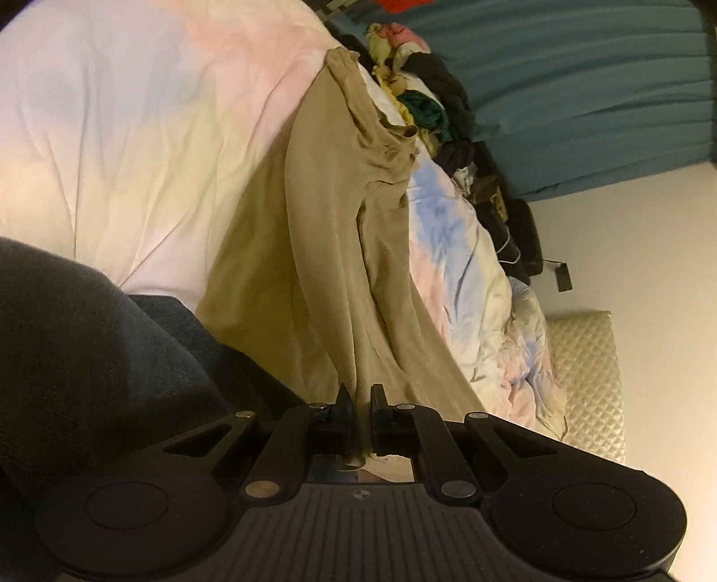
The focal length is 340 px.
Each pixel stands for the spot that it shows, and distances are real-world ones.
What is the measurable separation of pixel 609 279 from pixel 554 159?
2.640ft

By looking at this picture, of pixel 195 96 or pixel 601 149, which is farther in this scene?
pixel 601 149

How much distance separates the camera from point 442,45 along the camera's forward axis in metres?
1.243

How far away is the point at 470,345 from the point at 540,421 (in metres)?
0.674

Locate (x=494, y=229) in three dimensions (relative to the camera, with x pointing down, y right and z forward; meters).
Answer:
(-0.383, 0.613, 1.430)

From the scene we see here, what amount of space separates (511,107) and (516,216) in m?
0.734

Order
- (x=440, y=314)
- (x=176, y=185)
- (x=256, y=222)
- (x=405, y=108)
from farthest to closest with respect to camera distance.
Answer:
(x=405, y=108) → (x=440, y=314) → (x=256, y=222) → (x=176, y=185)

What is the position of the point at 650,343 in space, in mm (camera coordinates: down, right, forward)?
(161, 1559, 1309)

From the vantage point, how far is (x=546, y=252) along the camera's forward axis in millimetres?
1871

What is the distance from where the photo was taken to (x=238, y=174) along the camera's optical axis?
334mm

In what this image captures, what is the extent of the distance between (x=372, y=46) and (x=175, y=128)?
50.11 inches

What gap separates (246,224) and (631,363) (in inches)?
74.92

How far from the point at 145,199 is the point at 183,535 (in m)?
0.292

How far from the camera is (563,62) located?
3.644 ft

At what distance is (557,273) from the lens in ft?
5.764

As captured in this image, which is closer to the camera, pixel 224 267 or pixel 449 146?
pixel 224 267

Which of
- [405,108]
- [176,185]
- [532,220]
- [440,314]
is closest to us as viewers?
[176,185]

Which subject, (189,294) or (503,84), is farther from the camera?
(503,84)

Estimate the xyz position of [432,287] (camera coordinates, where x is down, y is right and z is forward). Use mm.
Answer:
(-50, 137, 636)

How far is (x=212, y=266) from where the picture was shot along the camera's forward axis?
0.983ft

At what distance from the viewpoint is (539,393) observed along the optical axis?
1.190 metres

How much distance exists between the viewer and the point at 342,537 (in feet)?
0.159

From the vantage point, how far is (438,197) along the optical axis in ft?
2.461
